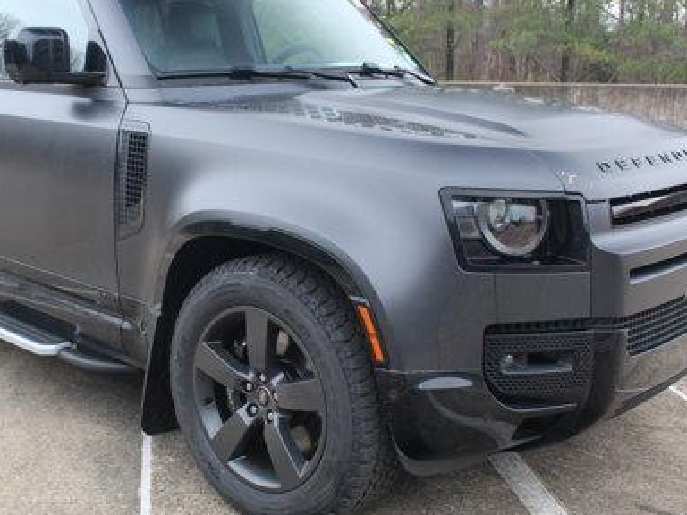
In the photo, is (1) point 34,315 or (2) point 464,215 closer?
(2) point 464,215

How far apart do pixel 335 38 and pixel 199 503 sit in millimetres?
2085

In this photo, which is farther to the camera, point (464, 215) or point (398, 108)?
point (398, 108)

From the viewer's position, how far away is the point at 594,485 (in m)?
3.37

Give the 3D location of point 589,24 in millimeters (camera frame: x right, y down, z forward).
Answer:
(6058, -5794, 23011)

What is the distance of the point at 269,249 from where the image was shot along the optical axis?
2885 mm

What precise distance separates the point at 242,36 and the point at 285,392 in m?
1.60

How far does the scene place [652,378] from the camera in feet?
9.30

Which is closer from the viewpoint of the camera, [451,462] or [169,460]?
[451,462]

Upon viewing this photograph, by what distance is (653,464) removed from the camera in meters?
3.56

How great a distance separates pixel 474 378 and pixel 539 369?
190 mm

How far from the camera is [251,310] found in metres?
2.83

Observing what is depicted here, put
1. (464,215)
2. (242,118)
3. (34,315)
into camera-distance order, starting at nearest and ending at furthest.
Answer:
(464,215)
(242,118)
(34,315)

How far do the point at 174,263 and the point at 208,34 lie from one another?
1.03 m

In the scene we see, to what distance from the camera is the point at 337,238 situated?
101 inches

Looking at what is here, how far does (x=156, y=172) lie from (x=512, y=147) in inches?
47.9

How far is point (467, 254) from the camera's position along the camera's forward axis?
8.09 ft

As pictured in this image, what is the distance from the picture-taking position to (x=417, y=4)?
75.0 feet

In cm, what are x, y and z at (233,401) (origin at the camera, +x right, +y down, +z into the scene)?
(-37, 49, 304)

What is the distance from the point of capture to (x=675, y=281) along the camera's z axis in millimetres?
2823

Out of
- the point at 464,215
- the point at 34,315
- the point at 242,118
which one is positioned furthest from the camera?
the point at 34,315

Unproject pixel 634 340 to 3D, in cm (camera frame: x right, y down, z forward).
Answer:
(83, 24, 268)

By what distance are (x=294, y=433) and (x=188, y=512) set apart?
0.46 meters
